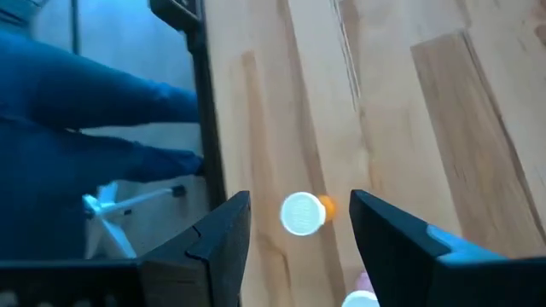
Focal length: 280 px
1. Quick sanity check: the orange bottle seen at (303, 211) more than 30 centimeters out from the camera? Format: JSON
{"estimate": false}
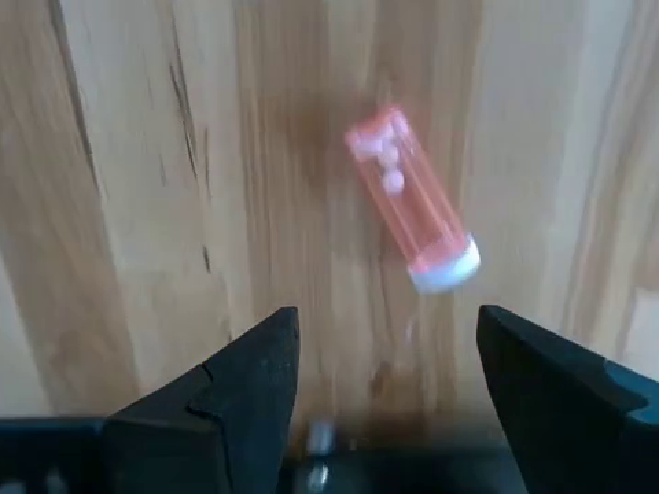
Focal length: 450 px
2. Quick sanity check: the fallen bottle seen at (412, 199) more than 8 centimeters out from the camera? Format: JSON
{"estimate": true}
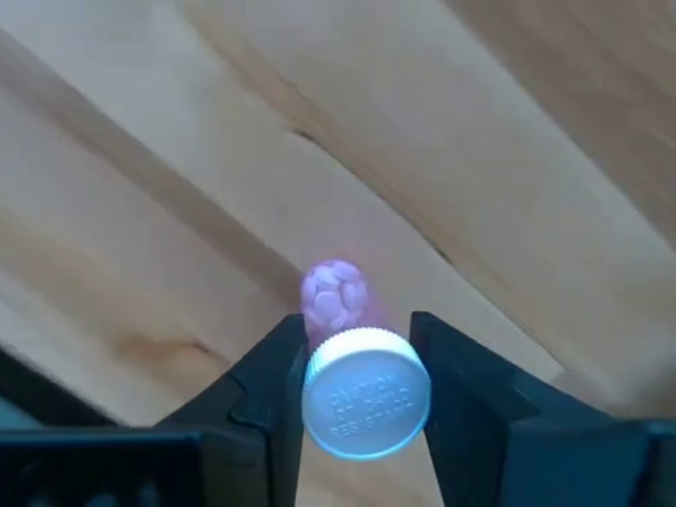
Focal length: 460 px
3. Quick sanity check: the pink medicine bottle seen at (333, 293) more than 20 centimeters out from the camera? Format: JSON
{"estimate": false}
